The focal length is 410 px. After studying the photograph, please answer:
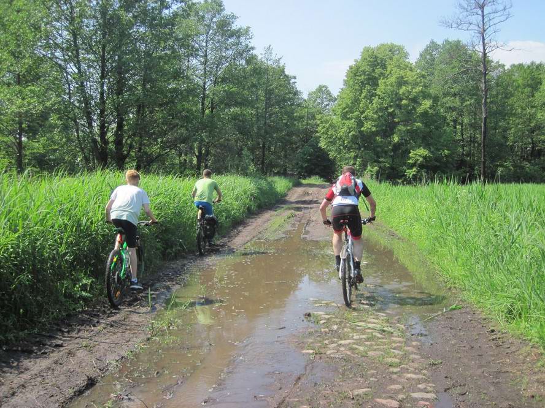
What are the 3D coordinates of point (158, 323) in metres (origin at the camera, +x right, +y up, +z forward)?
(-1.49, -1.56, 5.39)

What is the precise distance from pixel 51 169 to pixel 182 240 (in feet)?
68.3

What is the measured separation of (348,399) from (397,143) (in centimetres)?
4118

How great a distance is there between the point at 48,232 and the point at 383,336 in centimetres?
451

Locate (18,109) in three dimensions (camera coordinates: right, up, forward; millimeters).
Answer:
(-13889, 5143, 22531)

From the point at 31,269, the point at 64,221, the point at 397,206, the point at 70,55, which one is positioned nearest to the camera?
the point at 31,269

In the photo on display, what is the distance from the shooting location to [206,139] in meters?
30.8

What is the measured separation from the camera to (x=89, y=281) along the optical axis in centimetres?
588

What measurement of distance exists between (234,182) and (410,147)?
26.4m

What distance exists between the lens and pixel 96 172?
9508 millimetres

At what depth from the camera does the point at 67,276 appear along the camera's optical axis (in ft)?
18.6

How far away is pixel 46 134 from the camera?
78.7ft

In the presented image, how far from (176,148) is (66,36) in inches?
393

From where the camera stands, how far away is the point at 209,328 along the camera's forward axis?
5.20 metres

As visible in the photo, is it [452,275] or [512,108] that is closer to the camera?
[452,275]

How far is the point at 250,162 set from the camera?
3388 cm

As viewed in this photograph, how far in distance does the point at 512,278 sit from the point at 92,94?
25.3 m

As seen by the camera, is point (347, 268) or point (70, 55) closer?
point (347, 268)

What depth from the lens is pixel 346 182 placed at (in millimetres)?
6469

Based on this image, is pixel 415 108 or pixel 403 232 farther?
pixel 415 108

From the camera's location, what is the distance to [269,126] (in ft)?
169

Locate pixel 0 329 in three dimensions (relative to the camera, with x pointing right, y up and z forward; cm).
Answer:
(-291, -135, 441)

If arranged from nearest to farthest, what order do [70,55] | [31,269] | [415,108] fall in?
[31,269] → [70,55] → [415,108]
